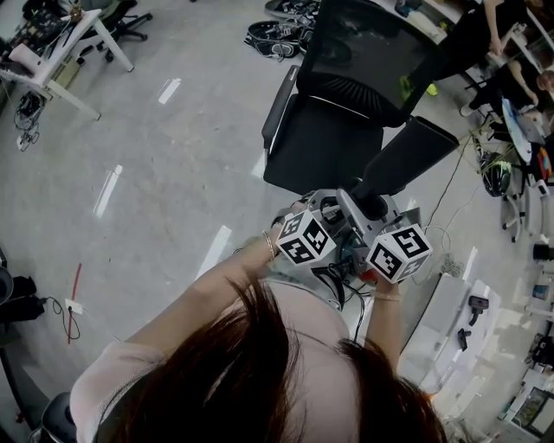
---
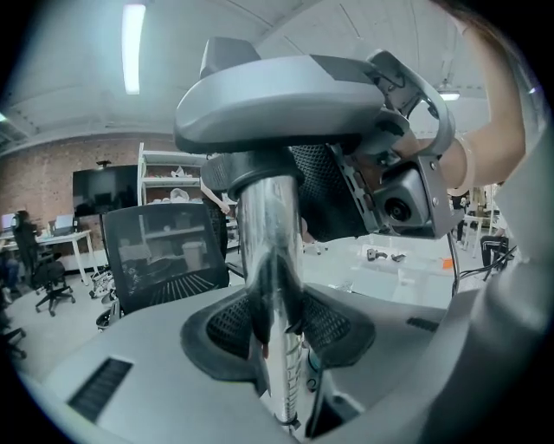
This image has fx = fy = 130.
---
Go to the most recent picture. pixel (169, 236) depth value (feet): 1.7
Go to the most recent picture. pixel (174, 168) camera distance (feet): 7.6
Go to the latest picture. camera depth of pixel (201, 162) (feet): 8.0
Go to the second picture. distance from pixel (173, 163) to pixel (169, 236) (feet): 8.8
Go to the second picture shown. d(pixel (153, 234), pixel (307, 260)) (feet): 7.5
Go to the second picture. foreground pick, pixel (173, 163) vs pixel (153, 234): pixel (153, 234)
